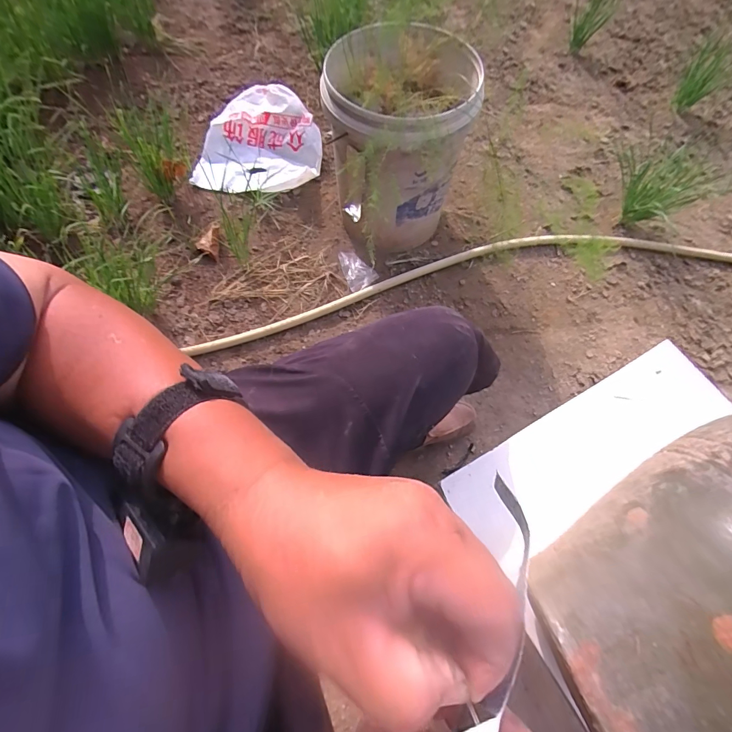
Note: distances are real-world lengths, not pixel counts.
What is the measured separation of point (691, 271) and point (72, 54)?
1.939 metres

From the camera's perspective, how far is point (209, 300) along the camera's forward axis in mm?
917

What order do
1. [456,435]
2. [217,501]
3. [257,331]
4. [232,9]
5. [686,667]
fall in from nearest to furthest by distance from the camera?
[217,501]
[686,667]
[456,435]
[257,331]
[232,9]

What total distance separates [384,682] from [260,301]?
2.890 ft

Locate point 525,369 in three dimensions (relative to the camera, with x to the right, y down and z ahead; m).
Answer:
(0.356, 0.008, 0.879)

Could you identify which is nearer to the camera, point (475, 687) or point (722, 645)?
point (475, 687)

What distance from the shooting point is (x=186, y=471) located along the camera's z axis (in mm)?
187

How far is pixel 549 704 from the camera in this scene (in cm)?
64.3

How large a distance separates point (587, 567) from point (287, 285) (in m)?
0.825

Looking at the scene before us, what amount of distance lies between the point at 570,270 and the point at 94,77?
1.493 metres

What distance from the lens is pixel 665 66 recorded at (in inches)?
49.26

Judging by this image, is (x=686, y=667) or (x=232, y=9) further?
(x=232, y=9)

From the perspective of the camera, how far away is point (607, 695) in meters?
0.245

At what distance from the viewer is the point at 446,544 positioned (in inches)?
5.86

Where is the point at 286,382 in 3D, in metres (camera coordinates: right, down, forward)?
(-0.073, 0.016, 0.365)

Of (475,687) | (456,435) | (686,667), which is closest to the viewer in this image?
(475,687)

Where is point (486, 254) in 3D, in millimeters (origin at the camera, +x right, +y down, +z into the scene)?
(296, -273, 969)

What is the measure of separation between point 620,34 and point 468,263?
1.105 meters

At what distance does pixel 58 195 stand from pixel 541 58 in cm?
146.6

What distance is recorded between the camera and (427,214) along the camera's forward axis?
2.935 feet

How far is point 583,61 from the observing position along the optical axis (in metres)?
1.266

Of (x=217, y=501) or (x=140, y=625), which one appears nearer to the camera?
(x=217, y=501)

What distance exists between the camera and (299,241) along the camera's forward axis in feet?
3.279
